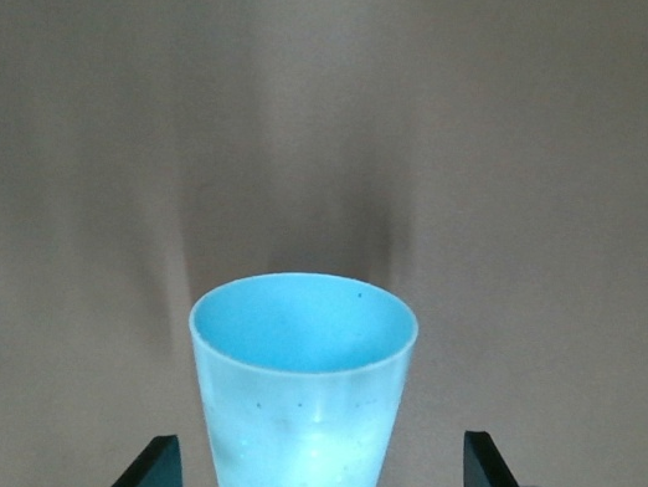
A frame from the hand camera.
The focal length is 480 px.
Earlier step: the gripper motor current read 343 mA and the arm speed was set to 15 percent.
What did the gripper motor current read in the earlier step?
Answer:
The gripper motor current read 343 mA.
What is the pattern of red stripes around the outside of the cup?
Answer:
The cup has no red stripes; it is a plain light blue with a few small dark specks.
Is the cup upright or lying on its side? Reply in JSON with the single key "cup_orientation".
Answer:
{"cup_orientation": "upright"}
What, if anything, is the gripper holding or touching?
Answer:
The gripper doesn't appear to be holding or touching anything, as there is a gap on each side between its fingers and the nearest object.
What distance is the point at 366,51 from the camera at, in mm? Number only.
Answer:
191
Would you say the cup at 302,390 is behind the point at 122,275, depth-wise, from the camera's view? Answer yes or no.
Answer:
No
